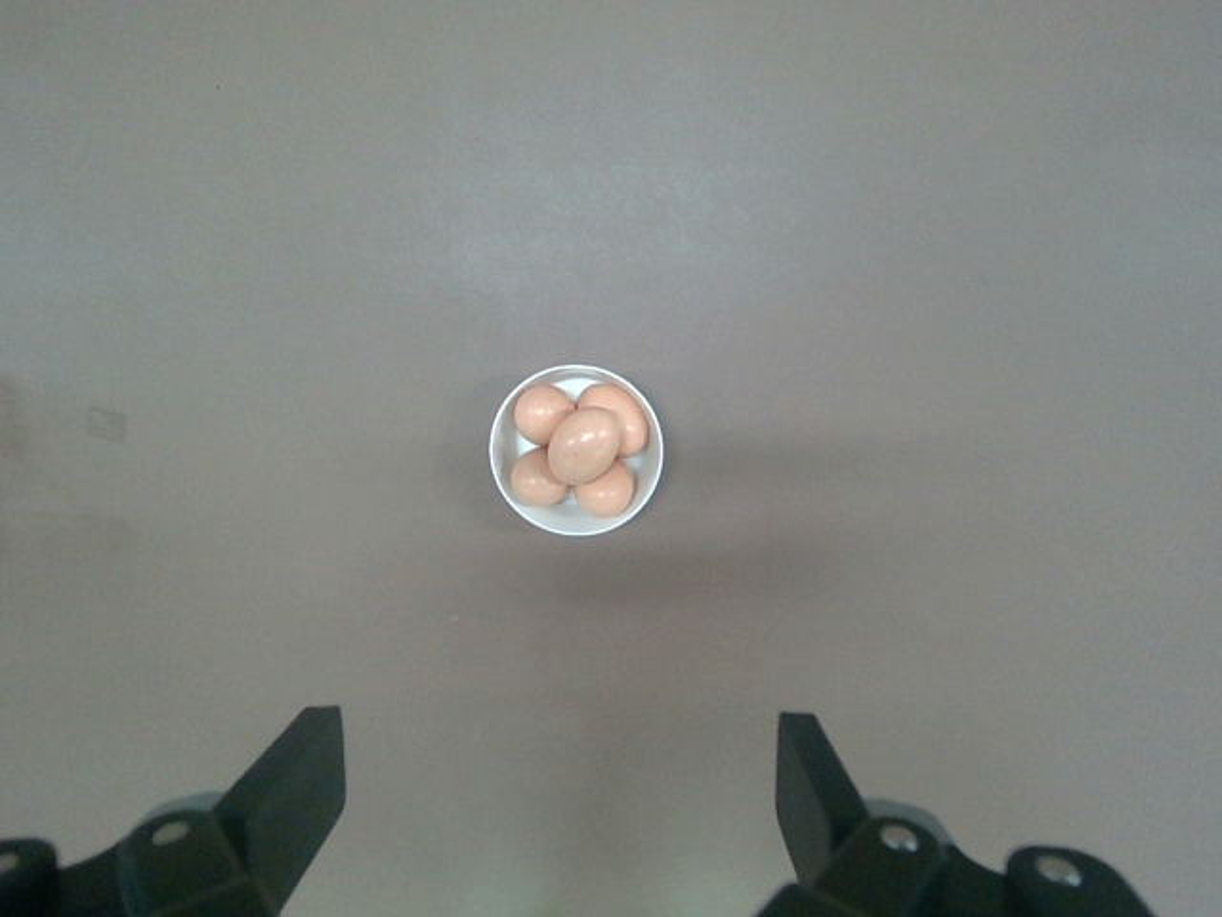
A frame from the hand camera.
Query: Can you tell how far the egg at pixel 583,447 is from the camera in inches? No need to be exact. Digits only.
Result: 19
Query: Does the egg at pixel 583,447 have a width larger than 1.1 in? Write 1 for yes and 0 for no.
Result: 1
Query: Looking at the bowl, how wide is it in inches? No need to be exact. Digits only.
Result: 5
